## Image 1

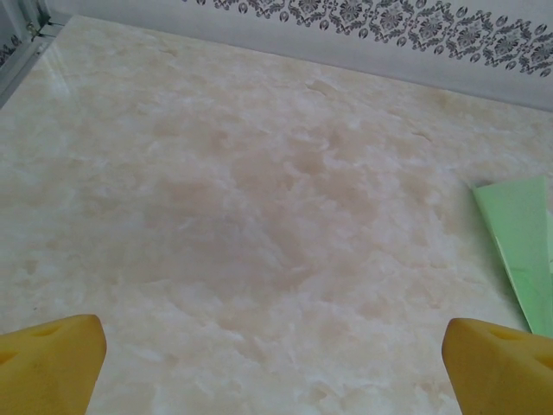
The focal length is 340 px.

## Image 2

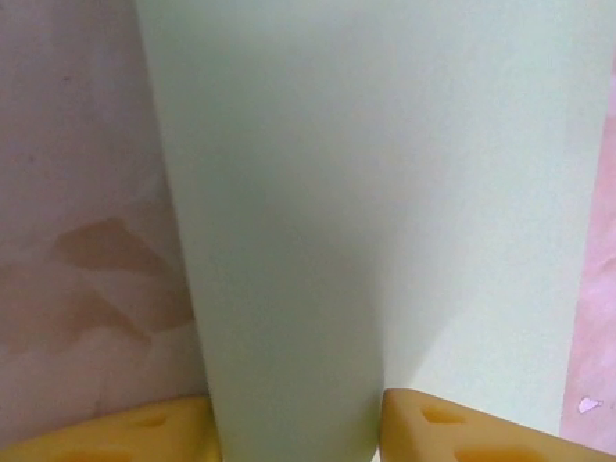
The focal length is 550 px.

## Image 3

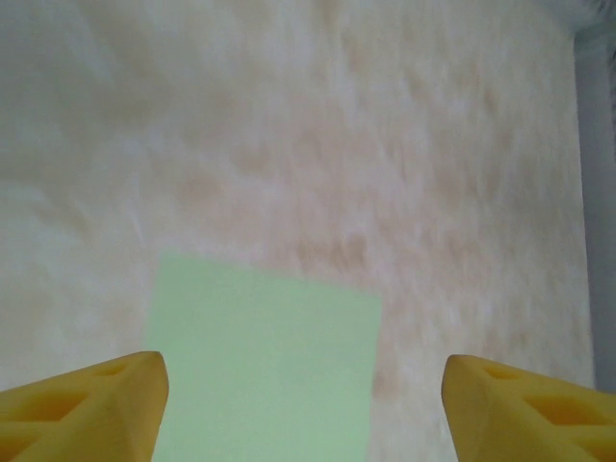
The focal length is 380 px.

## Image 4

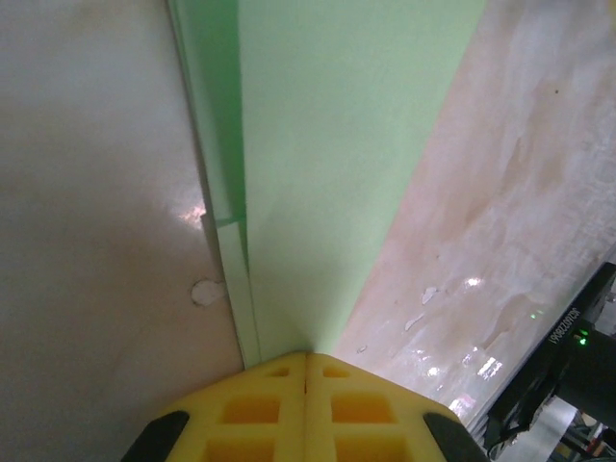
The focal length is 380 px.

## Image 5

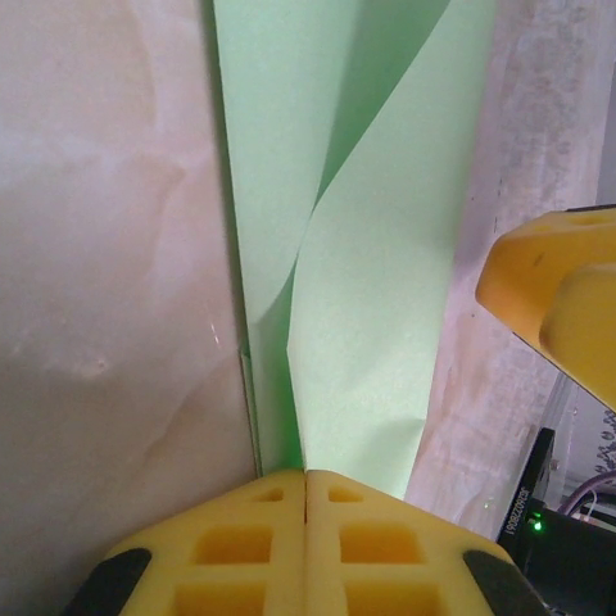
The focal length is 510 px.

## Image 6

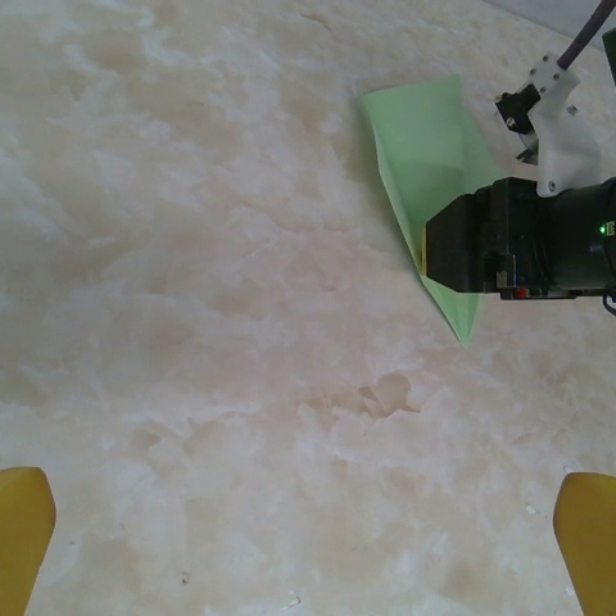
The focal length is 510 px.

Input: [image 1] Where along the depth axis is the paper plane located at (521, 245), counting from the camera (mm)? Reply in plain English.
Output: The depth is 380 mm.
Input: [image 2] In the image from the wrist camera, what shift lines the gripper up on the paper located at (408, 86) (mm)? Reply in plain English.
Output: Go 18 mm right and 52 mm up.
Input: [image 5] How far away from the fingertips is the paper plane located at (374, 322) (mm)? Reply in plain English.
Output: 42 mm away.
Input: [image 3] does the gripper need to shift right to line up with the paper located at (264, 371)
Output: No.
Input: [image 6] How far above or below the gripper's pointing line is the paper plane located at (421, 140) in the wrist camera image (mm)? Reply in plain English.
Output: Move 18 mm up.
